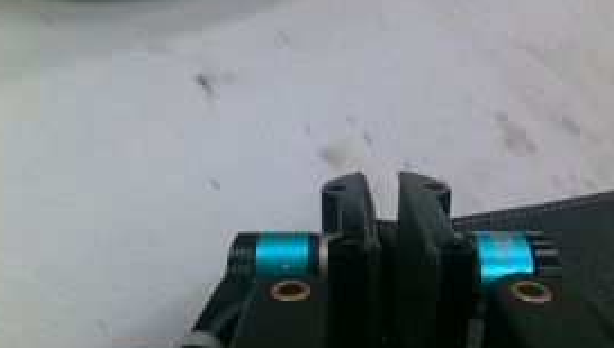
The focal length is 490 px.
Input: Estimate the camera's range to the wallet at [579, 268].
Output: about 14.3 cm
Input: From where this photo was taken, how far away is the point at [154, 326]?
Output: about 11.7 cm
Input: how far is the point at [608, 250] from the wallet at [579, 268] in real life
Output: about 1.8 cm
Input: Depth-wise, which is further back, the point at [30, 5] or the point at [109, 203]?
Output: the point at [30, 5]
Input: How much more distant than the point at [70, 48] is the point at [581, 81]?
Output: about 5.2 cm
